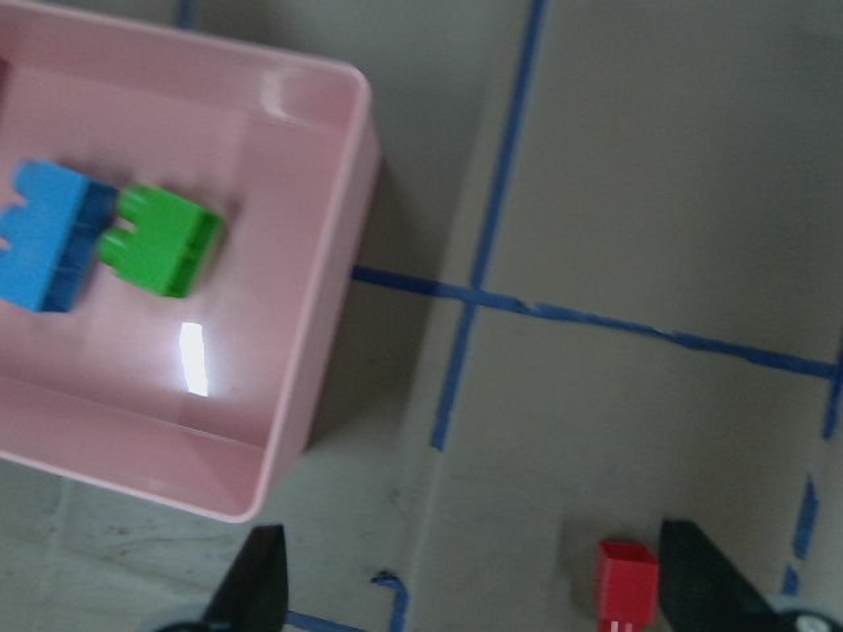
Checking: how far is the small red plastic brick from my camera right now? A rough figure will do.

361 mm.

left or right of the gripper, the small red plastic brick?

Right.

